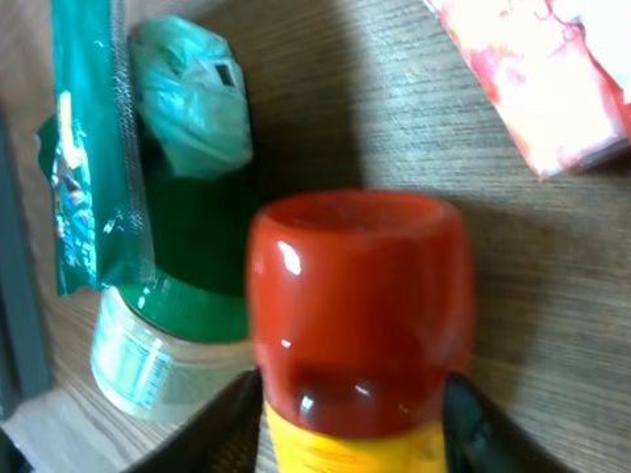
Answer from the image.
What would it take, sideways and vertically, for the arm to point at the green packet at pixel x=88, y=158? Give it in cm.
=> left 7.6, up 4.1
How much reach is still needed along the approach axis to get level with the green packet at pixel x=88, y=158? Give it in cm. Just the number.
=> 4.8
